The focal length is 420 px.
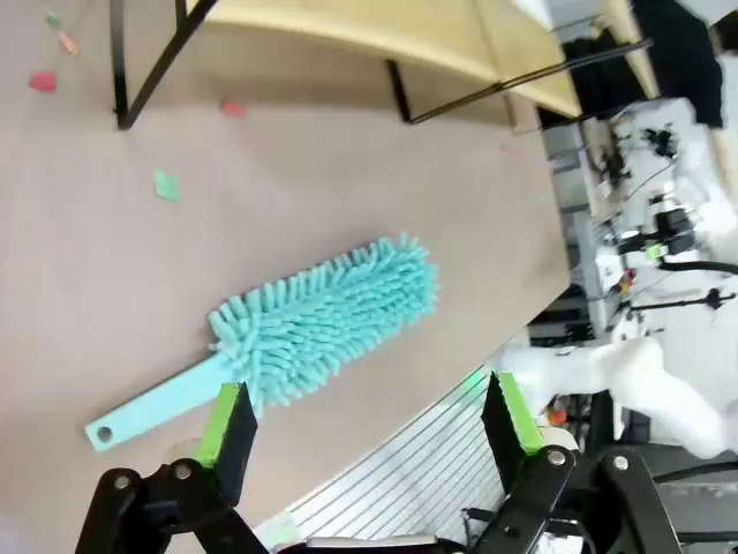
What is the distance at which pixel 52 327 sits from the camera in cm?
25.5

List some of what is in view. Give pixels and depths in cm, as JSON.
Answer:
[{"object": "duster", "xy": [311, 317], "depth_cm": 41.6}]

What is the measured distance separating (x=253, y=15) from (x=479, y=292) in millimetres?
570

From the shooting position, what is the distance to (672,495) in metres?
2.473

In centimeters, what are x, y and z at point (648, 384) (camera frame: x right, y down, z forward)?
(58.5, 21.4, 72.9)

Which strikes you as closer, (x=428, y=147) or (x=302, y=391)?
(x=302, y=391)

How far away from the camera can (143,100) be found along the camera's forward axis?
0.857 ft

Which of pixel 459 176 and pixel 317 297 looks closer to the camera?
pixel 317 297

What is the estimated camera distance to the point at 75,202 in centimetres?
27.3

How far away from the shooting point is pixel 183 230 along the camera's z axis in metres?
0.343

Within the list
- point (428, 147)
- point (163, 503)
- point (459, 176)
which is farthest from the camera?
point (459, 176)

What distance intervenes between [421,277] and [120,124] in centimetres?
38.4

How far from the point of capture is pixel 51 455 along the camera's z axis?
23.9 centimetres

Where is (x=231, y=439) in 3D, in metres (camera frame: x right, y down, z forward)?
(-0.040, 0.045, 0.110)

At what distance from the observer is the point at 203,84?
0.358m

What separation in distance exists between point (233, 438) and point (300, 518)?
21.52 inches

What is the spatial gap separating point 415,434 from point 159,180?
63.6cm

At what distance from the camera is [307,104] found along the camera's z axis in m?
0.451
